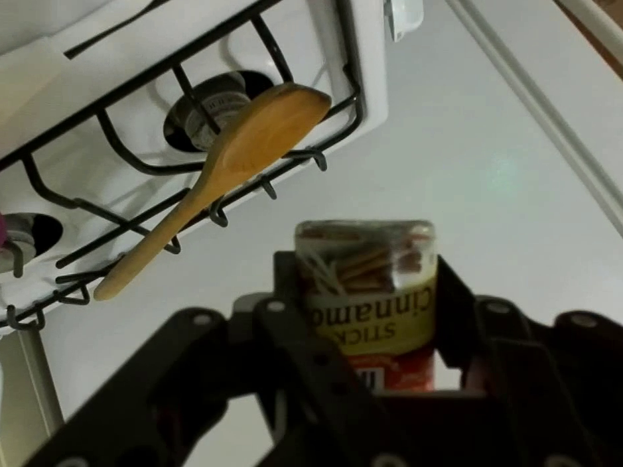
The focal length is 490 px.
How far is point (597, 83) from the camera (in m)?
0.492
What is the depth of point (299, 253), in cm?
14.6
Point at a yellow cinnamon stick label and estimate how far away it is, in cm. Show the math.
Position in the image: (376, 323)
Edge pixels: (370, 293), (379, 352)
Size in pixels = √((379 − 370)² + (352 − 293)²) = 60 px
True size ≈ 1.7 cm
Depth = focal length × true size ÷ size in pixels = 490 × 1.7 ÷ 60 = 13.9 cm
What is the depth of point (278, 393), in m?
0.108
